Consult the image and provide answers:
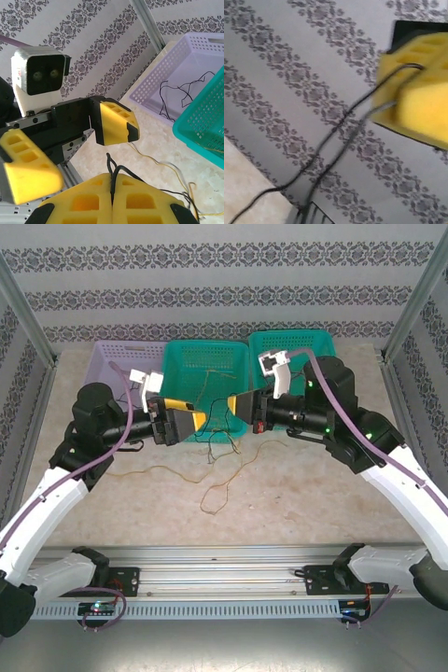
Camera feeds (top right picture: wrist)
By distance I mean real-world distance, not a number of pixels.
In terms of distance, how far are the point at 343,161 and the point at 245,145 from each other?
0.809 ft

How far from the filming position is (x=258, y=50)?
29.51 inches

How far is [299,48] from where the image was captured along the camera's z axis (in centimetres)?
73.8

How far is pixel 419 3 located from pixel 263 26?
322 mm

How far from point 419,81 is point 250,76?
2.221ft

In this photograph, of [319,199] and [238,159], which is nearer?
[238,159]

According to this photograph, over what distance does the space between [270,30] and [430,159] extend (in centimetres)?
45.3

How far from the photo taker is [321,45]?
2.400 ft

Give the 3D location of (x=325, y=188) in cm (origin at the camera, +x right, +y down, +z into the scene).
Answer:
(-2.7, 18.8, 82.6)

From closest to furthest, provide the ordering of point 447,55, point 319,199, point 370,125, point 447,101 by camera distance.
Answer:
point 447,101
point 447,55
point 370,125
point 319,199

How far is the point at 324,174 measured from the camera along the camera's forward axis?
2.671 ft

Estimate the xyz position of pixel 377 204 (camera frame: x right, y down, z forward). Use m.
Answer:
(0.097, 0.220, 0.820)

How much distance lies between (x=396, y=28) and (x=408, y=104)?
9.0cm

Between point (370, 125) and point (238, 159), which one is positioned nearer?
point (238, 159)

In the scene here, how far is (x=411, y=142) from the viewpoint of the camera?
76.9 centimetres

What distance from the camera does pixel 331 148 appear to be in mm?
796

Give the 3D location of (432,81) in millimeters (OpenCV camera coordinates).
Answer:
(36, -12, 137)

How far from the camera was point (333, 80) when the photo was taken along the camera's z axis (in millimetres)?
750

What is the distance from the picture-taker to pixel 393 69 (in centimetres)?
15.2

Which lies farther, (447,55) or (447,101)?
(447,55)

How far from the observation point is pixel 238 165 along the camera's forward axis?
27.65 inches

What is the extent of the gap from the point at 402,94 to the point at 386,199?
71.9 cm

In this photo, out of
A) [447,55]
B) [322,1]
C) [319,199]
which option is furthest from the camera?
[319,199]
